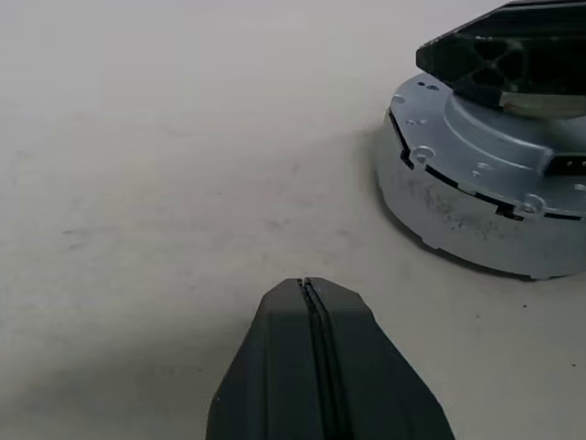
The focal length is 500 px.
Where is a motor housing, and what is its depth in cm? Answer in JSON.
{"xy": [513, 194], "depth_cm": 14.4}
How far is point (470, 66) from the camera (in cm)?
15.2
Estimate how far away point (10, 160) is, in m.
0.187
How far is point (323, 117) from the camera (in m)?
0.219
